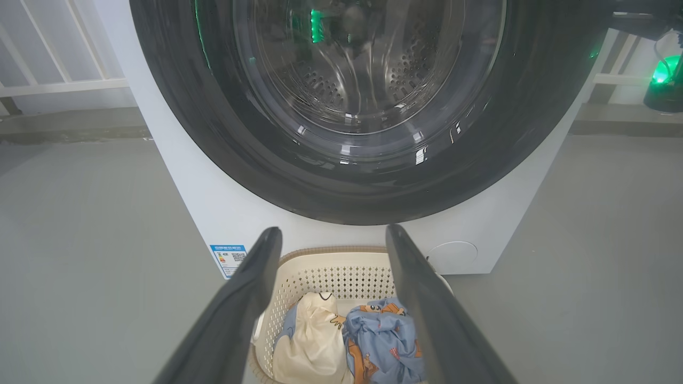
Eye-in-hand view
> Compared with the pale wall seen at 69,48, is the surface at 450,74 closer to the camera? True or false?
true
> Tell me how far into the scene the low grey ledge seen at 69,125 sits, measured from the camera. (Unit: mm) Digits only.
1063
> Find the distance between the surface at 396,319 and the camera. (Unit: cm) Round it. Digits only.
41
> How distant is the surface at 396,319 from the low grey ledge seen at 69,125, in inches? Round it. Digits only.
58
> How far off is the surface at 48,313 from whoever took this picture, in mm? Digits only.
518
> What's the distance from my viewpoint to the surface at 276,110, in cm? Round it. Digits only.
36
